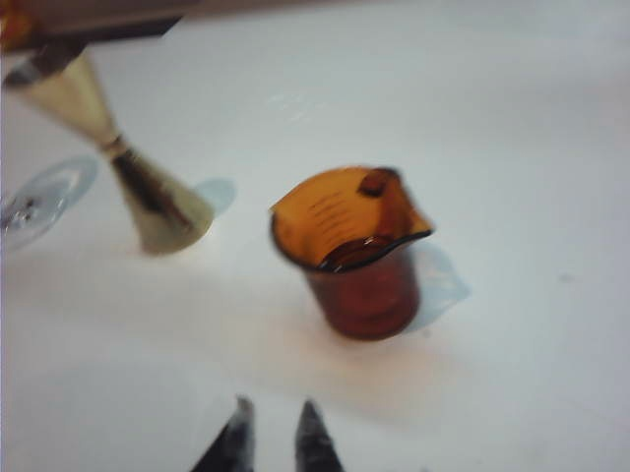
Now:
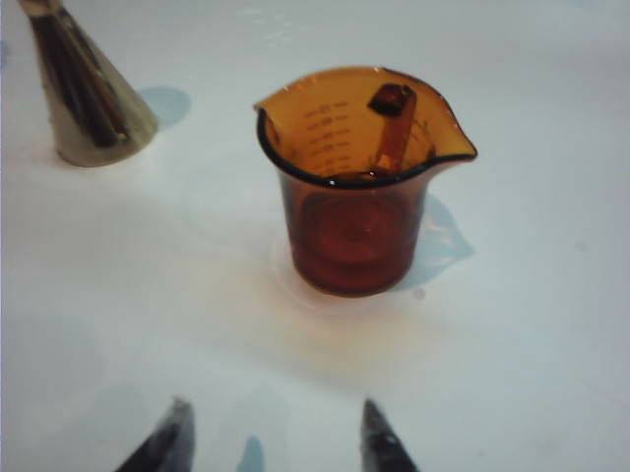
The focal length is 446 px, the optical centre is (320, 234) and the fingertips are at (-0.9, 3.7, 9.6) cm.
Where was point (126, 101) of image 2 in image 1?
[186, 201]
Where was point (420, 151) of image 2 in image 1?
[403, 222]
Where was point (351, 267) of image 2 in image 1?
[365, 319]
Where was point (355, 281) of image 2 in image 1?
[372, 329]
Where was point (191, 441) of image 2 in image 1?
[254, 439]
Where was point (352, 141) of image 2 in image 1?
[352, 217]
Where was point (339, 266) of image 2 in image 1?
[355, 319]
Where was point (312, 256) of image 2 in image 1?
[335, 313]
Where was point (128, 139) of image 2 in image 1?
[192, 228]
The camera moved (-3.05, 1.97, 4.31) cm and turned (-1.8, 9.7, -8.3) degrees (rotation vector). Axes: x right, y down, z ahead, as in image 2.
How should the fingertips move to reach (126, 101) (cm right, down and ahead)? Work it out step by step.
Same point in image 1: (186, 201)
Lens distortion: small
Corrected for the turn = (186, 201) rotated by (1.8, -9.7, 8.3) degrees = (106, 158)
Parallax in y = 158 − 101 = 57 px
Pixels from centre = 158 − 234 = -76 px
Depth = (focal length × move down − pixels from centre × move ahead) ÷ parallax = (446 × 1.97 − (-76) × 4.31) ÷ 57 = (878.62 − (-327.56)) ÷ 57 = 1206.18 ÷ 57 = 21.2 cm
Right of the camera = (x − centre x) × depth ÷ focal length = (126 − 320) × 21.2 ÷ 446 = -9.2 cm
Down from the camera = (y − centre y) × depth ÷ focal length = (101 − 234) × 21.2 ÷ 446 = -6.3 cm
From the fingertips = (right, down, depth) − fingertips = (-9.2, -6.3, 21.2) − (-0.9, 3.7, 9.6) = (-8.3, -10.0, 11.6) cm
Would the fingertips close on that exact spot? no
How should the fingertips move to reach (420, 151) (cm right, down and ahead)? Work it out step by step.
Same point in image 1: (403, 222)
Lens distortion: small
Corrected for the turn = (403, 222) rotated by (1.8, -9.7, 8.3) degrees = (329, 215)
Parallax in x = 329 − 420 = -91 px
Pixels from centre = 329 − 320 = 9 px
Depth = (focal length × move right − pixels from centre × move ahead) ÷ parallax = (446 × (-3.05) − 9 × 4.31) ÷ (-91) = (-1360.3 − 38.79) ÷ (-91) = -1399.09 ÷ (-91) = 15.4 cm
Right of the camera = (x − centre x) × depth ÷ focal length = (420 − 320) × 15.4 ÷ 446 = 3.5 cm
Down from the camera = (y − centre y) × depth ÷ focal length = (151 − 234) × 15.4 ÷ 446 = -2.9 cm
From the fingertips = (right, down, depth) − fingertips = (3.5, -2.9, 15.4) − (-0.9, 3.7, 9.6) = (4.4, -6.6, 5.8) cm
Would the fingertips close on that exact spot? no
